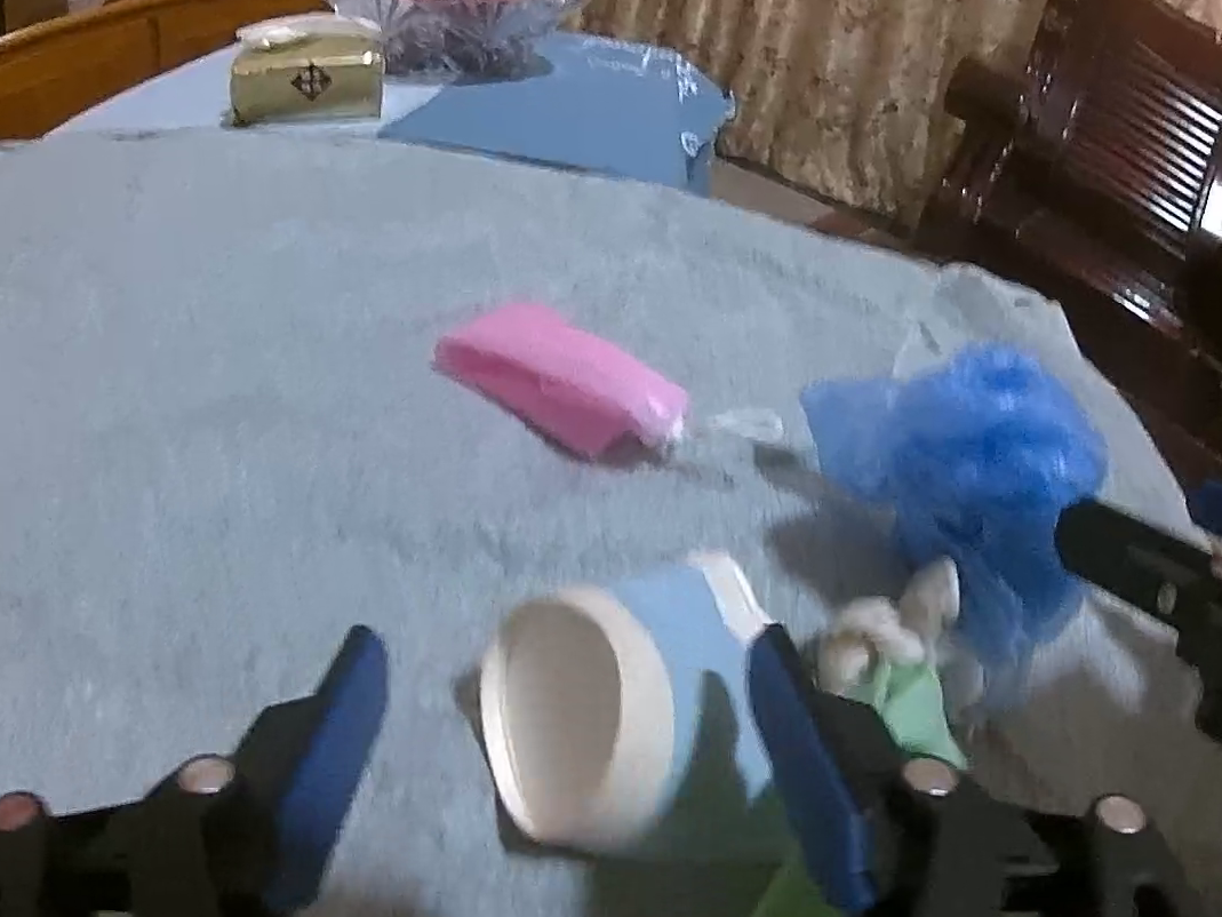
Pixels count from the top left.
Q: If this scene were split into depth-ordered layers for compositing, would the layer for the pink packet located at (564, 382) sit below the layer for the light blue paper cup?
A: Yes
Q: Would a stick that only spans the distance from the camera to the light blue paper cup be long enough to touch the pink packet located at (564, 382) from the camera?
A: No
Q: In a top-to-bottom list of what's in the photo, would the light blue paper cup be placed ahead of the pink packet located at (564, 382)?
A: No
